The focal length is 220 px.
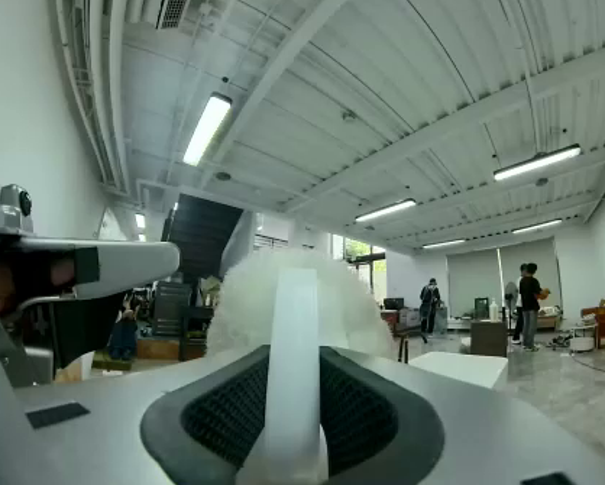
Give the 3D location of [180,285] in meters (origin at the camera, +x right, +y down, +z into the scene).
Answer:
(-1.959, 0.702, 3.192)

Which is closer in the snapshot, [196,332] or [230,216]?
[196,332]

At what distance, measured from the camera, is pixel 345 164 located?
297.0 centimetres

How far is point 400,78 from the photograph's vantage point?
158.7 cm

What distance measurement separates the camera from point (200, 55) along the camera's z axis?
1391 mm

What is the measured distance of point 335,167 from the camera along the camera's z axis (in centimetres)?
306.0

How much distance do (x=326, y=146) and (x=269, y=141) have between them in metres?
0.714

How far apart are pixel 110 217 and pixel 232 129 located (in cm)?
386.8

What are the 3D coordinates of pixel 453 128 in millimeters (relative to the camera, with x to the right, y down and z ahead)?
(1565, -1173, 1847)

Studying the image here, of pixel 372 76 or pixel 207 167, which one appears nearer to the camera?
pixel 372 76

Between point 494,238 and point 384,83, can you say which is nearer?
point 384,83

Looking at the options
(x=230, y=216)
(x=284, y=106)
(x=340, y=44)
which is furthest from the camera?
(x=230, y=216)

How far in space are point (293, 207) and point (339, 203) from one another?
0.914 meters

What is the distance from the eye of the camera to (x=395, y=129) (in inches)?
87.37

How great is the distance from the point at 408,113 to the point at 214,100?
189.4cm

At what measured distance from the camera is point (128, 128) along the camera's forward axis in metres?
2.098

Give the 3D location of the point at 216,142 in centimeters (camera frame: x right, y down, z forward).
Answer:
(-107.4, -125.2, 247.9)

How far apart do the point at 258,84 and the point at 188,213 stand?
321.2cm

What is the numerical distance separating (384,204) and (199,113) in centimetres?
350.6

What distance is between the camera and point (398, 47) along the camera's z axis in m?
1.294

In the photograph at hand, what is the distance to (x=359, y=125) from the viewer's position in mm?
2222

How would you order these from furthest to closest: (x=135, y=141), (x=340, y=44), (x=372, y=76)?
(x=135, y=141) → (x=372, y=76) → (x=340, y=44)

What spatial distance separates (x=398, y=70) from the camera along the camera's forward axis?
150.6 centimetres
